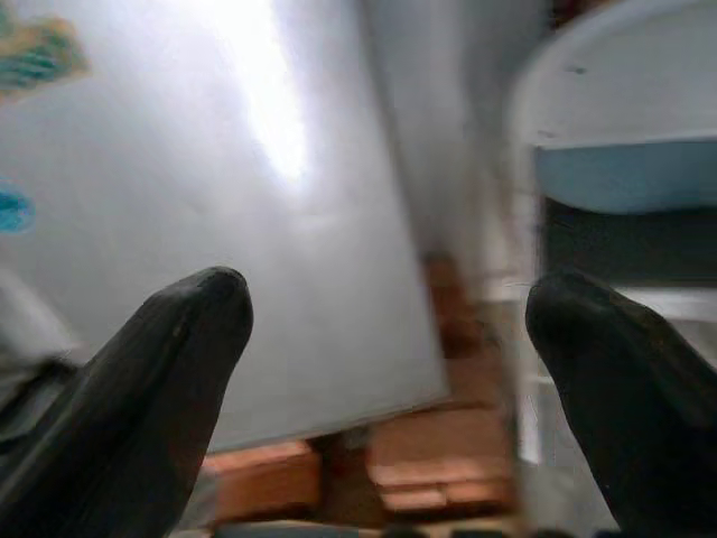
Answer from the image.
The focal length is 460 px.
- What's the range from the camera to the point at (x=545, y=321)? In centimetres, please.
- ~9 cm
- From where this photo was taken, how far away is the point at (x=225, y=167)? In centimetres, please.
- ~46 cm
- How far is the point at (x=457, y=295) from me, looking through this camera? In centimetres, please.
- ~93 cm
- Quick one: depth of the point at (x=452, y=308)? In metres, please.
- ~0.90 m
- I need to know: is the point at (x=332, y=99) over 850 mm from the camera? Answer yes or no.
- No
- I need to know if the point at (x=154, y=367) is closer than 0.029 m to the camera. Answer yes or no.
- No
